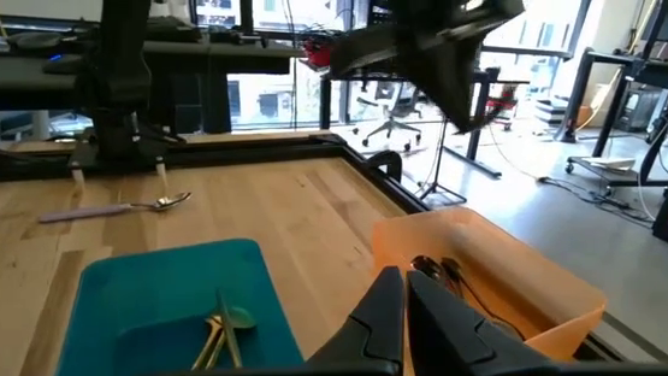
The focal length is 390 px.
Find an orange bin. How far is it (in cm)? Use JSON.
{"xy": [527, 289], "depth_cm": 37.8}
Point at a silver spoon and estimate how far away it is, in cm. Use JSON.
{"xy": [164, 204], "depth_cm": 51.0}
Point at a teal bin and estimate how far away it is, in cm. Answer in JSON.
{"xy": [145, 303], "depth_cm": 31.3}
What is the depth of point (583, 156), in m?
3.899
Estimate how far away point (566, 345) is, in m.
0.302
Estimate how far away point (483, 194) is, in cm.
288.3
